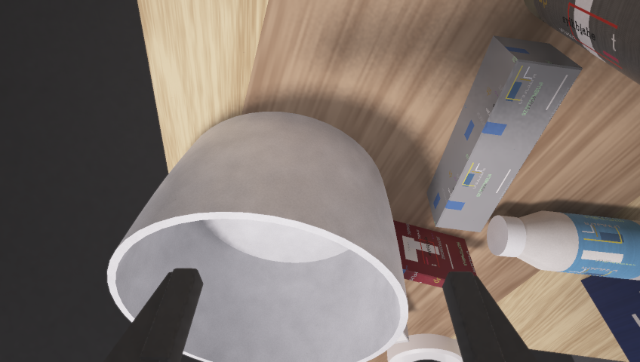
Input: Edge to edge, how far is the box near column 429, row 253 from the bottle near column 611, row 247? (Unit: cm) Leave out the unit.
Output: 2
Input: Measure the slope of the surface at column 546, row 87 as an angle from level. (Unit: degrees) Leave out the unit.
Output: 0
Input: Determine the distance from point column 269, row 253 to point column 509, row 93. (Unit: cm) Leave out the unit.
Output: 23
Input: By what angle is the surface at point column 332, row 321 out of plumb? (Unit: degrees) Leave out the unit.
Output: 2
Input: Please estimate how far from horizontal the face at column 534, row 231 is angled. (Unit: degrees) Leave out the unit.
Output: 69
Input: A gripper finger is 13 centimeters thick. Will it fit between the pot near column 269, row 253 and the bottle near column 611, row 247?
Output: No
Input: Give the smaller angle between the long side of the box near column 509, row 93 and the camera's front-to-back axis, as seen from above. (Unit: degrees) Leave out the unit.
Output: 2
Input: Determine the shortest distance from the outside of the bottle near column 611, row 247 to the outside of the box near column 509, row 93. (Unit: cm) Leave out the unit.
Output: 2
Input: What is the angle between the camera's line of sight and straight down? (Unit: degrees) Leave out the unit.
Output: 40
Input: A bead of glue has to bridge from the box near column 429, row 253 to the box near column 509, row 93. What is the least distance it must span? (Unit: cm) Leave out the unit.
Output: 4
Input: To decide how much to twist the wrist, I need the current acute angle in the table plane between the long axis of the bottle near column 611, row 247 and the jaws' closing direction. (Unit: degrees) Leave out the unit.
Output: 5
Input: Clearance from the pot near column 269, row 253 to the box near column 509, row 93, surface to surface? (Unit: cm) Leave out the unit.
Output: 3
